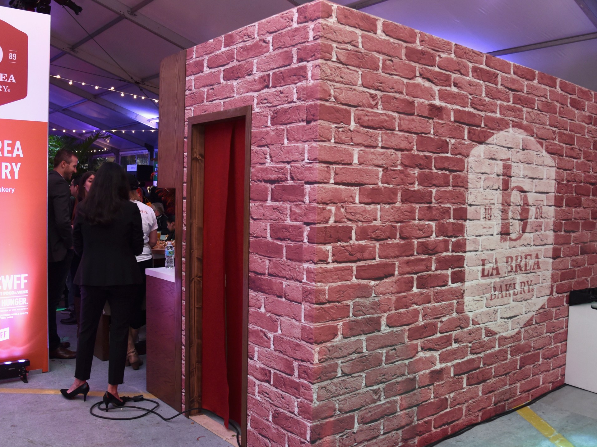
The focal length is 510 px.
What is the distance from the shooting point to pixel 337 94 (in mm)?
2363

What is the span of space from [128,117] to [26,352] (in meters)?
11.1

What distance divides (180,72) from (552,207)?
2.73 m

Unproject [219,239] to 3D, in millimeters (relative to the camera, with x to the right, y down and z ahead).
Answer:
(-487, 100, 3117)

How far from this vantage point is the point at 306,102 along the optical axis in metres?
2.35

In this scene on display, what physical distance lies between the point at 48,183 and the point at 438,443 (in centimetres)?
347

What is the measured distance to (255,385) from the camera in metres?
2.72

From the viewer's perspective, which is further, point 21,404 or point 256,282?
point 21,404

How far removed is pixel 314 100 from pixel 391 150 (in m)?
0.54

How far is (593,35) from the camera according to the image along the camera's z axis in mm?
6494

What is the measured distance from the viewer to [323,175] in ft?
7.67

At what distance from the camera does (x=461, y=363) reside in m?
3.09

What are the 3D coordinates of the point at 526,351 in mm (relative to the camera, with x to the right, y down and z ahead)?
(1586, 895, 3570)

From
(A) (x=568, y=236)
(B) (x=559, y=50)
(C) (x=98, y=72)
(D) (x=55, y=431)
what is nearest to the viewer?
(D) (x=55, y=431)

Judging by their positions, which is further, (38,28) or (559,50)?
(559,50)

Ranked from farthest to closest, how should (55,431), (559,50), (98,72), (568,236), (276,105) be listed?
(98,72) > (559,50) > (568,236) > (55,431) > (276,105)

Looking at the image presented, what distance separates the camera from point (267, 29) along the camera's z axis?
2.55m

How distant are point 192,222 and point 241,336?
0.77 m

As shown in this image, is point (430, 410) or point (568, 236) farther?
point (568, 236)

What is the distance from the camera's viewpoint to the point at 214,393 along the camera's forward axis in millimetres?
3245

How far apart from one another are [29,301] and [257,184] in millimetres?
2473

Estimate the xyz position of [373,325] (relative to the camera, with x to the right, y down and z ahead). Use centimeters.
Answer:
(38, 52, 260)

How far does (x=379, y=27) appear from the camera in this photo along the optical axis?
2.52 meters
